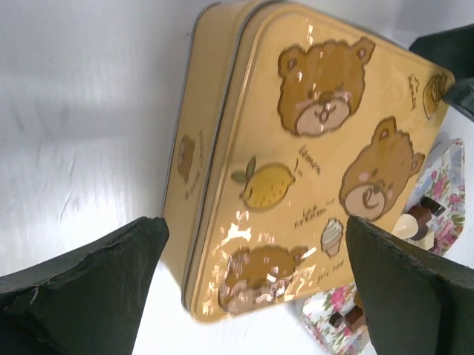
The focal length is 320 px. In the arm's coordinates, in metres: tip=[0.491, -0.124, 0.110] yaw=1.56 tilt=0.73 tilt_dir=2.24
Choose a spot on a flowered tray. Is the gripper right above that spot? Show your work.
Flowered tray: pixel (441, 181)
Going straight down, the gripper lands at: (225, 200)
Offset right in the picture ≈ 0.362 m
Offset up in the picture ≈ -0.105 m (measured in the arm's xy plane; from this camera angle, the point appears above the landing spot)
Picture right, in the arm's axes = (cos(yaw), sin(yaw)) = (cos(1.56), sin(1.56)) = (0.011, 1.000)
Picture up, in the arm's axes = (-sin(yaw), cos(yaw)) = (-1.000, 0.011)
Move = offset right · picture right + offset up · picture up = 0.362 · (0.011, 1.000) + (-0.105) · (-1.000, 0.011) = (0.109, 0.361) m
Target = tip + move = (0.491, -0.124) + (0.109, 0.361) = (0.600, 0.237) m
Length of the move = √(0.109² + 0.361²) = 0.377 m
Lined up (within 0.02 m)? 0.377 ≥ 0.02, so no
